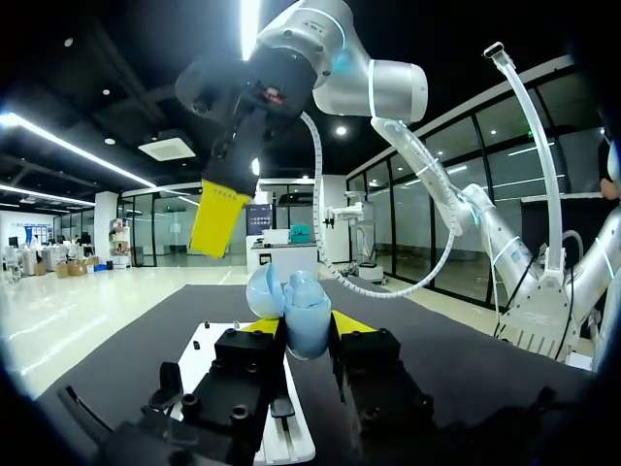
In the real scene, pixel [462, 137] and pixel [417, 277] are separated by 2.18 m, point to point.
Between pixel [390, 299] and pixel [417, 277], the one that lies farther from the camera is pixel [417, 277].
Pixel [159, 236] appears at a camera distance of 4.18 m.
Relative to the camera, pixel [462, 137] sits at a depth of 1.85 m.
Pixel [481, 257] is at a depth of 1.83 m.
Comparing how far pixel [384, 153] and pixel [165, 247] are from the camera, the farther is pixel [165, 247].
